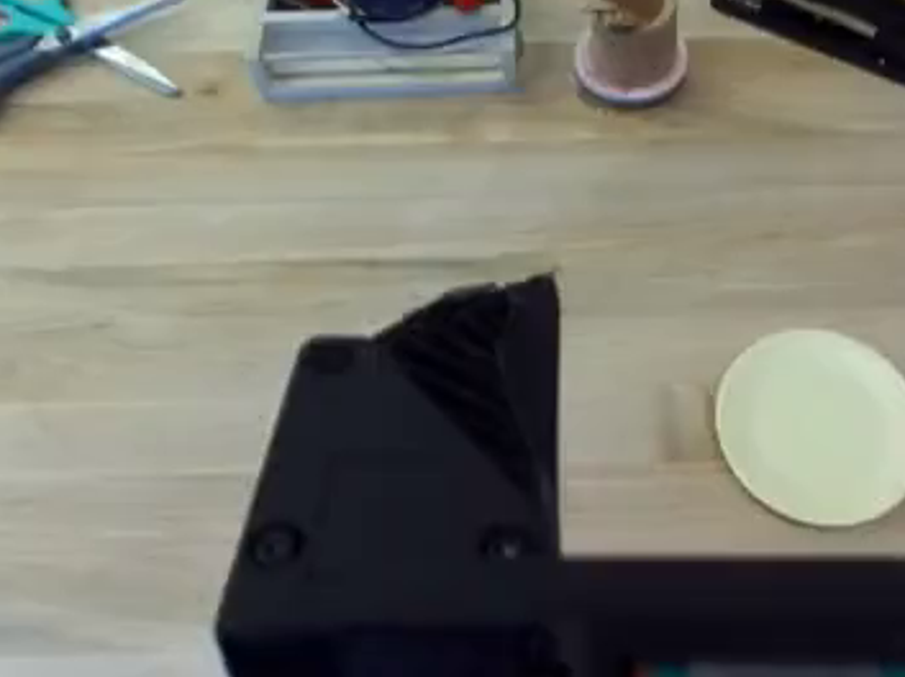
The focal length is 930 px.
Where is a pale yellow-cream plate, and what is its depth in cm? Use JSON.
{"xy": [819, 424], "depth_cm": 52.6}
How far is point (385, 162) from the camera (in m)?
0.635
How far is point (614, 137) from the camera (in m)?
0.643
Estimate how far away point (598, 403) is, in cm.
53.9
